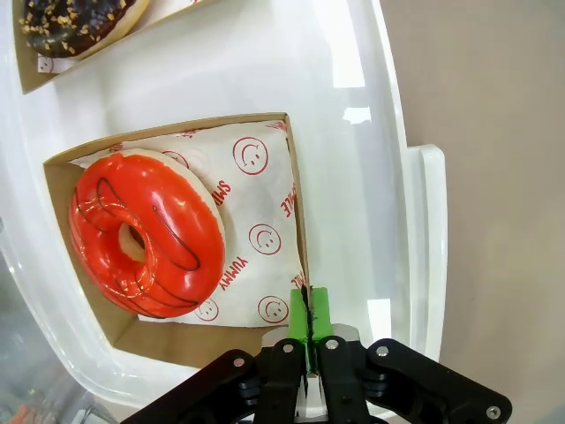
Find the depth of the red donut at [145, 234]. Round it.
=> About 5 in.
distance camera the cardboard box at [150, 344]
Round it.
=> About 7 in.
Q: distance between the cardboard box at [150, 344] and the red donut at [145, 234]? Round it.
=> About 4 in.
